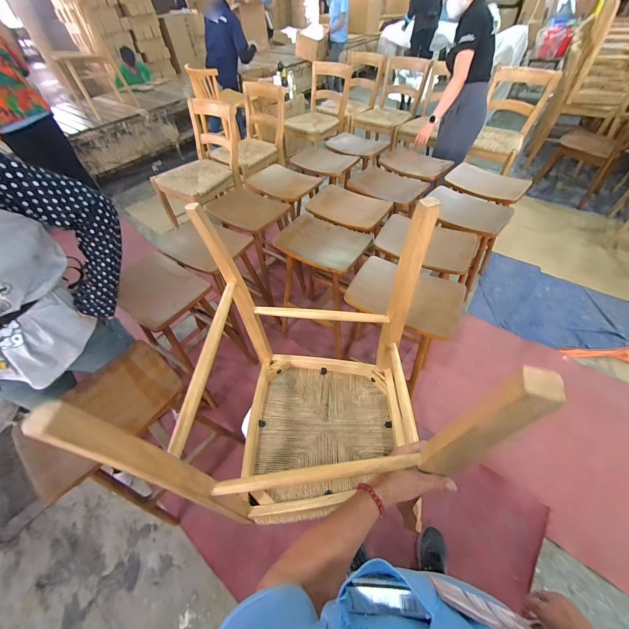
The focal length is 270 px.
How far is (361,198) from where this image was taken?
1398 mm

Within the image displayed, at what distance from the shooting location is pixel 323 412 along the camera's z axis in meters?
0.82

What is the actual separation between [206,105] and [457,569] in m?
2.82

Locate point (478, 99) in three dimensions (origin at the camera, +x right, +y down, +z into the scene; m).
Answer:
(1.007, -1.322, 1.671)

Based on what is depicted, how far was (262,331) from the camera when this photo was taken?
31.94 inches

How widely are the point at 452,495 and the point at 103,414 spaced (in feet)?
4.80

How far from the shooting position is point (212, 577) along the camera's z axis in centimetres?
104.2

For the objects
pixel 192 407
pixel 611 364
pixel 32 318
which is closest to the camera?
pixel 192 407

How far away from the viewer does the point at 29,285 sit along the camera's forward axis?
1.990 feet

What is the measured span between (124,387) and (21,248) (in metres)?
0.45

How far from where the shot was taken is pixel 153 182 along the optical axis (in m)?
1.84

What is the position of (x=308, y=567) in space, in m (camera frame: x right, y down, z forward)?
(-0.007, 0.327, 0.351)

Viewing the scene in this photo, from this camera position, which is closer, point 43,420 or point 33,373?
point 43,420

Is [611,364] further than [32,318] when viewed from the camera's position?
Yes

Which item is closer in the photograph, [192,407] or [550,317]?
[192,407]

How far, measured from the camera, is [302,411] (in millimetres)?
839

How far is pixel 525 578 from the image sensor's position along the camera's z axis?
101.1cm

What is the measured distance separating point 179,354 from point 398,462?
3.280 ft

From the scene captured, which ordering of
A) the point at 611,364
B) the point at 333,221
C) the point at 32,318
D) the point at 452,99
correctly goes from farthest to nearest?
1. the point at 452,99
2. the point at 611,364
3. the point at 333,221
4. the point at 32,318

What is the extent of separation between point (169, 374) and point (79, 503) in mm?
952

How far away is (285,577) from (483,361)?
159.4cm

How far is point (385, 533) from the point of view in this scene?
1075mm

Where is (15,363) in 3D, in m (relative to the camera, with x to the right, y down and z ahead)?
(-0.724, 0.119, 0.658)
